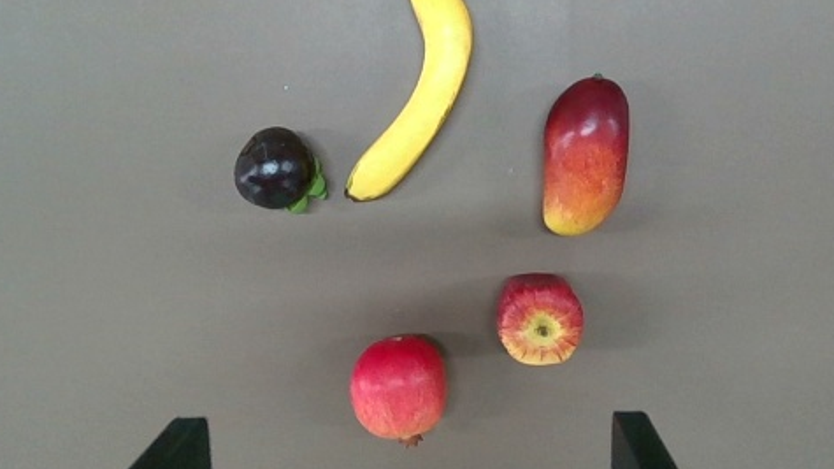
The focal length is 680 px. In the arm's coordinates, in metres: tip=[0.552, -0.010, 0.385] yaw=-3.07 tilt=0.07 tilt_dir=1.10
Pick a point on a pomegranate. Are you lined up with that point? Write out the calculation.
Pomegranate: pixel (401, 371)
Going straight down, the gripper lands at: (464, 175)
Gap right in the picture ≈ -0.049 m
Gap up in the picture ≈ -0.141 m
Picture right, in the arm's axes = (cos(yaw), sin(yaw)) = (cos(-3.07), sin(-3.07)) = (-0.997, -0.072)
Picture up, in the arm's axes = (-sin(yaw), cos(yaw)) = (0.072, -0.997)
Move = gap right * picture right + gap up * picture up = -0.049 * (-0.997, -0.072) + (-0.141) * (0.072, -0.997) = (0.039, 0.144) m
Goal = tip + move = (0.552, -0.010) + (0.039, 0.144) = (0.591, 0.134) m
Distance to move = sqrt(0.039^2 + 0.144^2) = 0.149 m
Lined up (within 0.02 m)? 0.149 >= 0.02, so no
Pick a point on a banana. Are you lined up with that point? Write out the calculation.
Banana: pixel (443, 16)
Going straight down, the gripper lands at: (464, 175)
Gap right in the picture ≈ -0.013 m
Gap up in the picture ≈ 0.124 m
Picture right, in the arm's axes = (cos(yaw), sin(yaw)) = (cos(-3.07), sin(-3.07)) = (-0.997, -0.072)
Picture up, in the arm's axes = (-sin(yaw), cos(yaw)) = (0.072, -0.997)
Move = gap right * picture right + gap up * picture up = -0.013 * (-0.997, -0.072) + 0.124 * (0.072, -0.997) = (0.022, -0.123) m
Goal = tip + move = (0.552, -0.010) + (0.022, -0.123) = (0.574, -0.133) m
Distance to move = sqrt(0.022^2 + (-0.123)^2) = 0.125 m
Lined up (within 0.02 m)? 0.125 >= 0.02, so no
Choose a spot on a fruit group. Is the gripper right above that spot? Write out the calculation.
Fruit group: pixel (587, 122)
Going straight down, the gripper lands at: (464, 175)
Gap right in the picture ≈ 0.090 m
Gap up in the picture ≈ 0.046 m
Picture right, in the arm's axes = (cos(yaw), sin(yaw)) = (cos(-3.07), sin(-3.07)) = (-0.997, -0.072)
Picture up, in the arm's axes = (-sin(yaw), cos(yaw)) = (0.072, -0.997)
Move = gap right * picture right + gap up * picture up = 0.090 * (-0.997, -0.072) + 0.046 * (0.072, -0.997) = (-0.086, -0.052) m
Goal = tip + move = (0.552, -0.010) + (-0.086, -0.052) = (0.466, -0.062) m
Distance to move = sqrt((-0.086)^2 + (-0.052)^2) = 0.100 m
Lined up (within 0.02 m)? 0.100 >= 0.02, so no
